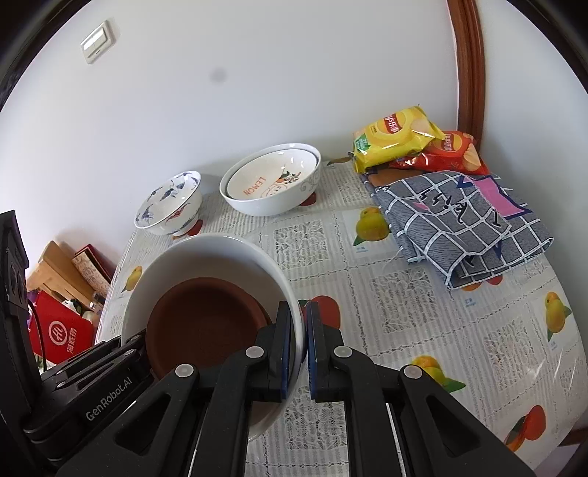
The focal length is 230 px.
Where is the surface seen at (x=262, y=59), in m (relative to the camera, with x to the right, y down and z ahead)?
(-0.072, -0.377, 0.325)

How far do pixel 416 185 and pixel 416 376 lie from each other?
315 millimetres

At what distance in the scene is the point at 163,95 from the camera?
1.106 feet

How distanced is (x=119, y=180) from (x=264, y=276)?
613mm

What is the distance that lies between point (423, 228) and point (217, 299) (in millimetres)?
237

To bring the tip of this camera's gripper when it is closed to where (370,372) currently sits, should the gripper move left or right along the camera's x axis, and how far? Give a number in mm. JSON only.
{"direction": "right", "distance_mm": 23}

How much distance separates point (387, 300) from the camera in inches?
10.08

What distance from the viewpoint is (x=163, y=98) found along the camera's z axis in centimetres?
34.2

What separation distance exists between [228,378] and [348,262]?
260 mm

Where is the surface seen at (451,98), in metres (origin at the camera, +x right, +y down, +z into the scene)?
(0.392, -0.390, 0.382)

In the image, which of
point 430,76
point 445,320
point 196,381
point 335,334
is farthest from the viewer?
point 430,76

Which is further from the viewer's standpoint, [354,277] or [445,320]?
[354,277]

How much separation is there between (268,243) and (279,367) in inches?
11.71

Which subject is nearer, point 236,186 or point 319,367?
point 319,367

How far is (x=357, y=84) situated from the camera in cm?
37.7

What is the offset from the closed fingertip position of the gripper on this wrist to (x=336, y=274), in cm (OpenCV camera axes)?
(5.0, -0.5, 16.8)

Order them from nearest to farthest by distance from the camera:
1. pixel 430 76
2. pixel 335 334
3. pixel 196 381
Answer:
pixel 196 381 < pixel 335 334 < pixel 430 76

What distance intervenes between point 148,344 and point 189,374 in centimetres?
5.9

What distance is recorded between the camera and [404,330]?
0.748 ft

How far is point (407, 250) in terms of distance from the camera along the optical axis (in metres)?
0.267

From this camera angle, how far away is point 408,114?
0.326 metres

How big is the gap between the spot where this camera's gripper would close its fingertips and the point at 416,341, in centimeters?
17.0

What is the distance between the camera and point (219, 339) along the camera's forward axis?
0.113m

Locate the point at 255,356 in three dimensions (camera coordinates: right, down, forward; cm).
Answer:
(-1.5, 3.8, 7.4)

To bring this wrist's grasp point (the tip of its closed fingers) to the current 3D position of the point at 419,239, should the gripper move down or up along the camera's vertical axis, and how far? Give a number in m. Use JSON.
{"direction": "up", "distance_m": 0.050}

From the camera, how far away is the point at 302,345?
86 millimetres

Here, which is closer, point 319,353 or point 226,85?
point 319,353
